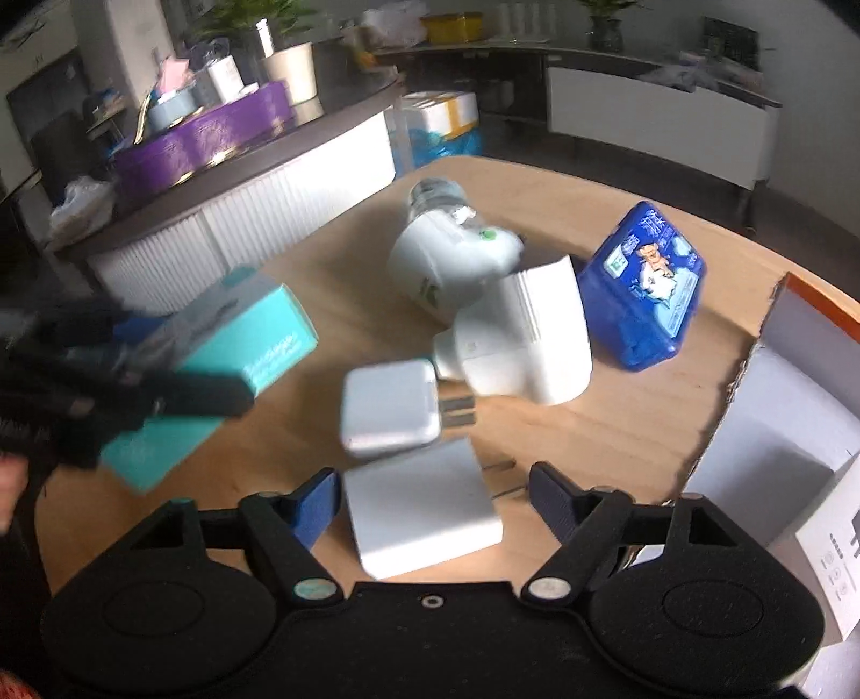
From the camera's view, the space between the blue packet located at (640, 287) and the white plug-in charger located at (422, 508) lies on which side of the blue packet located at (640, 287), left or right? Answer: Left.
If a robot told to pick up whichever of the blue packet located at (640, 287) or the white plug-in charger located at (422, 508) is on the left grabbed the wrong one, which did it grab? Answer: The blue packet.
